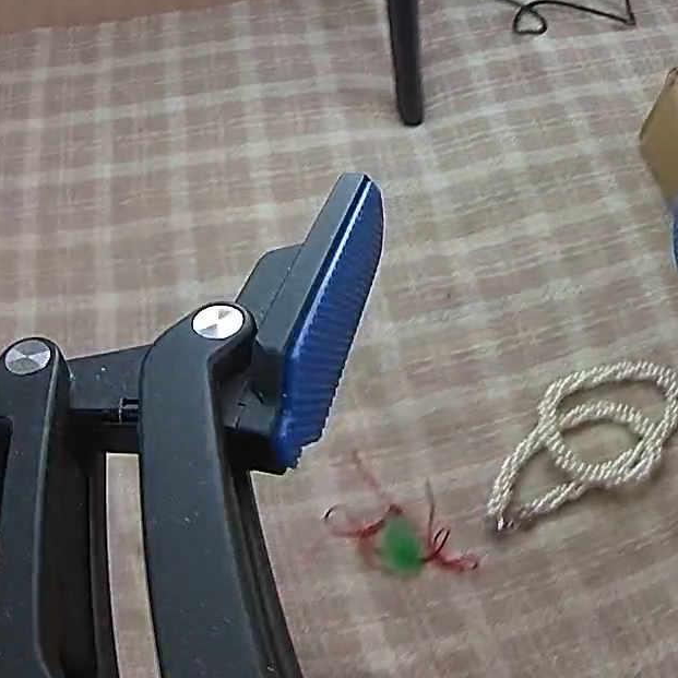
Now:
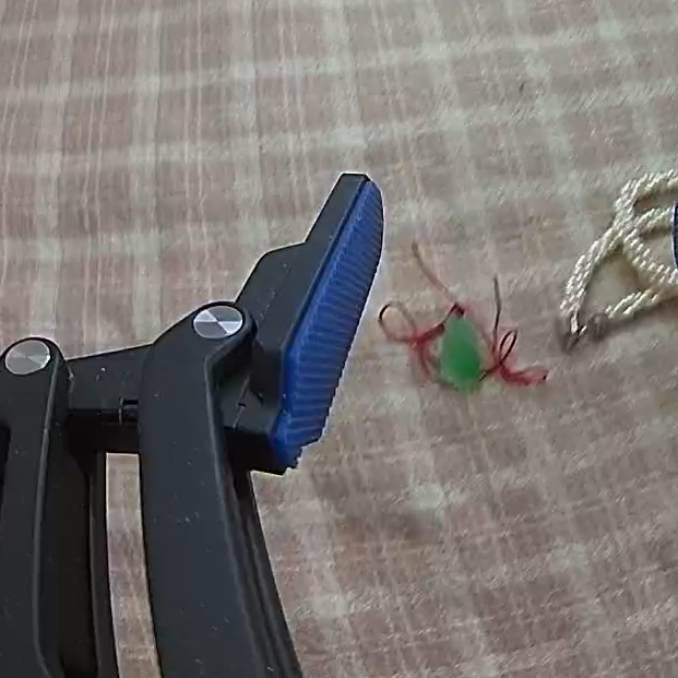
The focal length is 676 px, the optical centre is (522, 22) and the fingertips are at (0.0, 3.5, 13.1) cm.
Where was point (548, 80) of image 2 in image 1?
[474, 285]
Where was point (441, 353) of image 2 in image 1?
[382, 545]
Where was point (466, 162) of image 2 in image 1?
[398, 373]
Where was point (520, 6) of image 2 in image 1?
[447, 206]
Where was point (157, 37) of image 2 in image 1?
[110, 254]
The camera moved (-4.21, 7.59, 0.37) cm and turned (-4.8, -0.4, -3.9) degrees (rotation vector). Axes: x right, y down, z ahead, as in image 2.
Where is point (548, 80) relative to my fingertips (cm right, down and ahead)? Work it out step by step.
In image 1: (474, 285)
Lens distortion: too large to triangulate
Depth by eye ≈ 33.1 cm
Right of the camera = (x - centre x) × depth / focal length = (548 - 522) × 33.1 / 676 = 1.3 cm
Down from the camera = (y - centre y) × depth / focal length = (80 - 22) × 33.1 / 676 = 2.8 cm
From the fingertips = (right, down, depth) - fingertips = (1.3, 2.8, 33.1) - (0.0, 3.5, 13.1) = (1.3, -0.7, 20.0) cm
Between the fingers? no
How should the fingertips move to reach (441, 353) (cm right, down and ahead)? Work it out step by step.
In image 1: (382, 545)
Lens distortion: too large to triangulate
Depth by eye ≈ 23.9 cm
Right of the camera ≈ -3.2 cm
Down from the camera ≈ 12.9 cm
From the fingertips = (right, down, depth) - fingertips = (-3.2, 12.9, 23.9) - (0.0, 3.5, 13.1) = (-3.2, 9.4, 10.8) cm
Between the fingers? no
